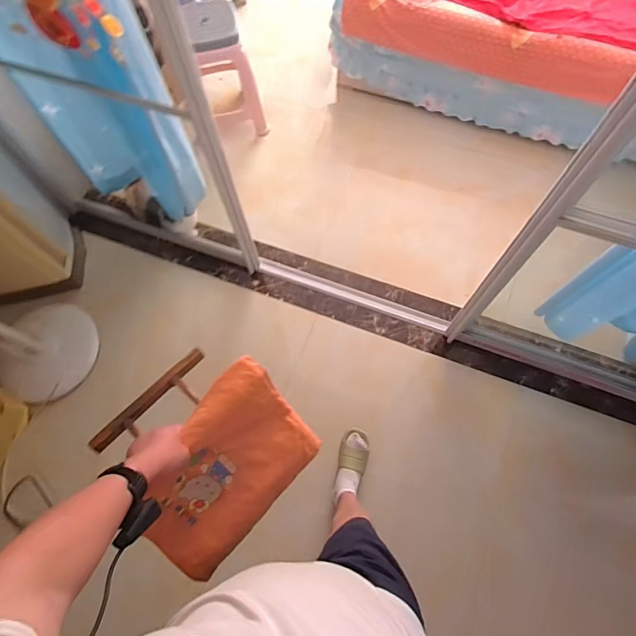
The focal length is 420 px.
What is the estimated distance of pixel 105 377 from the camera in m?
1.521

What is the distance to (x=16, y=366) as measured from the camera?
1583mm

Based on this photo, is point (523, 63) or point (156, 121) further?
point (523, 63)

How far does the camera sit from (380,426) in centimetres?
151.9

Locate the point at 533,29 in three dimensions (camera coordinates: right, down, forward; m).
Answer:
(0.821, -1.103, 1.603)

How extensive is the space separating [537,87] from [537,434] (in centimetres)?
142.9

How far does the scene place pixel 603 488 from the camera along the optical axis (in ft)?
6.196

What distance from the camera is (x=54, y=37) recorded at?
1.012m

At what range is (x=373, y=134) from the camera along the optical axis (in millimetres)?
2036

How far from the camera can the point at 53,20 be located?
0.980 metres

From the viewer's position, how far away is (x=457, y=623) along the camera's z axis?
4.072 feet

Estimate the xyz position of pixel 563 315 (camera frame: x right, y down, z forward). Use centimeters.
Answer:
(79.2, -0.9, 135.6)

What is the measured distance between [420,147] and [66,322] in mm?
1734

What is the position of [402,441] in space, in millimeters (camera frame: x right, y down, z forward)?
(299, 438, 1494)

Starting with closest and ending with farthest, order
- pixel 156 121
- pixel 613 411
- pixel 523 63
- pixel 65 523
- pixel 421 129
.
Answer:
pixel 65 523 → pixel 156 121 → pixel 613 411 → pixel 523 63 → pixel 421 129

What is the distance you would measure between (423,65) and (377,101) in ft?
0.894

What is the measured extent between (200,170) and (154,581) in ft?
4.519

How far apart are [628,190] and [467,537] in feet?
5.476

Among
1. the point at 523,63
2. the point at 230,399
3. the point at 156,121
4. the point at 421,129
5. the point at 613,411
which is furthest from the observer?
the point at 421,129

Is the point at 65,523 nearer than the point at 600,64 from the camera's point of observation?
Yes

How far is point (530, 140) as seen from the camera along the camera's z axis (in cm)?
198.6

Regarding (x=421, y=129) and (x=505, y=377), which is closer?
(x=505, y=377)

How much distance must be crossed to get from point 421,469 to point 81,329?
1.381 metres
